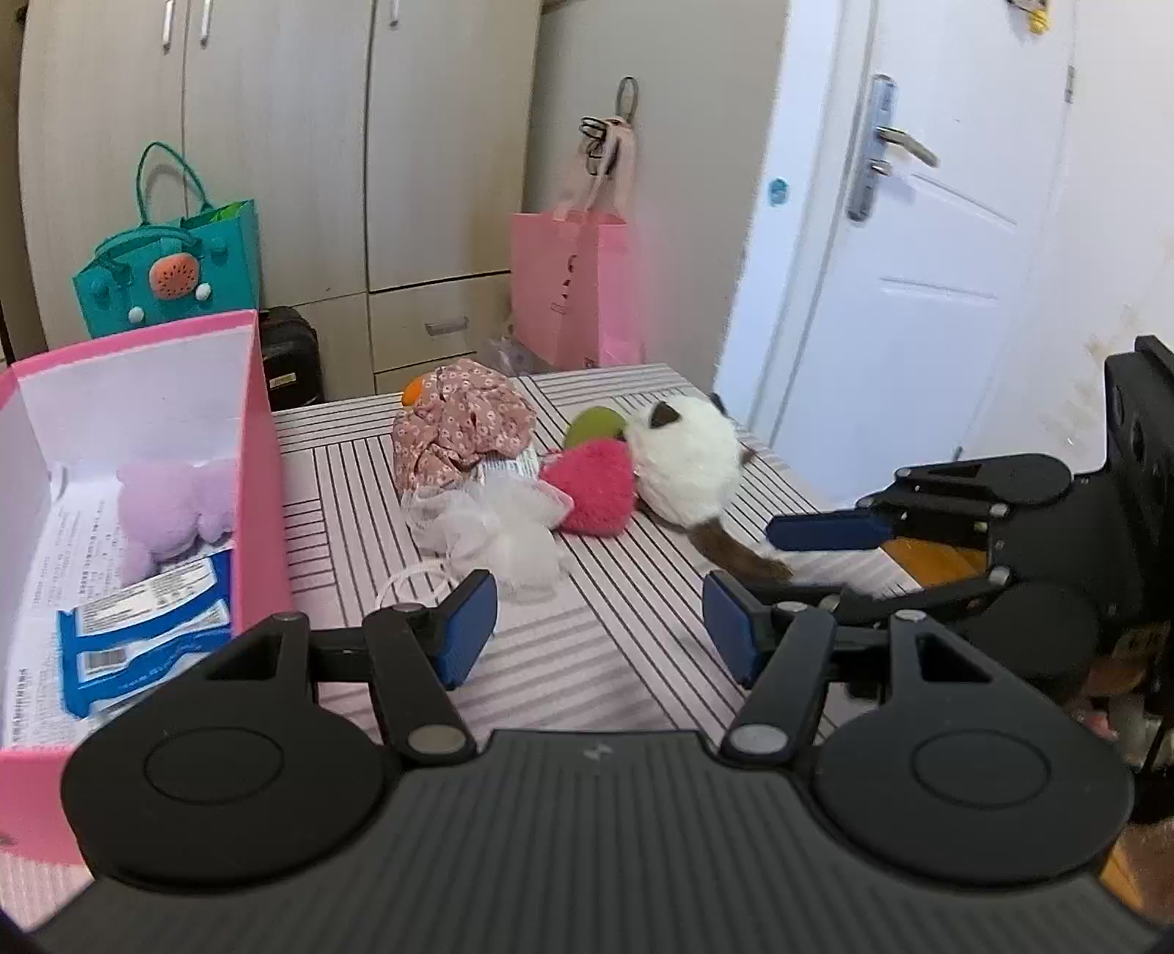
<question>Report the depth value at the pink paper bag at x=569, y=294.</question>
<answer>86.8 cm</answer>
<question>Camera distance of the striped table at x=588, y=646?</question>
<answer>26.7 cm</answer>
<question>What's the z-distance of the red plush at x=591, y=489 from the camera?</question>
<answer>31.9 cm</answer>
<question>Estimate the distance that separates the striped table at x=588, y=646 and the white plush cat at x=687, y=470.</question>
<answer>12.1 cm</answer>
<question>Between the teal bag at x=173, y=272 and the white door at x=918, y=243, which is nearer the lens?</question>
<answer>the teal bag</answer>
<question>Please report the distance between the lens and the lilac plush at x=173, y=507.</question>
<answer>25.3 cm</answer>
